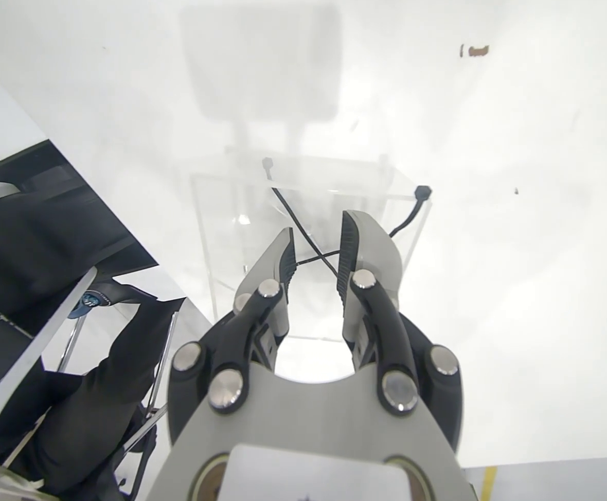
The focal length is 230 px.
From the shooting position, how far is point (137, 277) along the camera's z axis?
0.617 meters

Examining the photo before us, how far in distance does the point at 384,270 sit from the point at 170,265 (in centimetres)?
15.0

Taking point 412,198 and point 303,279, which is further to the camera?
point 303,279

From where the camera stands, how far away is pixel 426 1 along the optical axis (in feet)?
0.257

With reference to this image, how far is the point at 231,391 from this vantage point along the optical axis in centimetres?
6.1

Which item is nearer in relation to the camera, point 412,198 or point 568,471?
point 412,198

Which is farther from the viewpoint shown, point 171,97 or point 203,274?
point 203,274

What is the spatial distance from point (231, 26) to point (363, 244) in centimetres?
10.7

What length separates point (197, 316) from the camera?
4.166 ft

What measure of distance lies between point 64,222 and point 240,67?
551mm

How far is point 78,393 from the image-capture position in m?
0.694

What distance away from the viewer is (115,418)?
2.363ft

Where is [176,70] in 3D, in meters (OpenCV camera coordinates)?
(-0.058, -0.083, 0.100)

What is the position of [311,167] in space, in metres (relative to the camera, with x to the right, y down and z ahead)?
(0.005, -0.046, 0.122)

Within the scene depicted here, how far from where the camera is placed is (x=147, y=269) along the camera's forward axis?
597 millimetres

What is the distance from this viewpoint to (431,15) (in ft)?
0.264

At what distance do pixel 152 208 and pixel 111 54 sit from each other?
76mm

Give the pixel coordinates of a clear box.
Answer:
(357, 193)
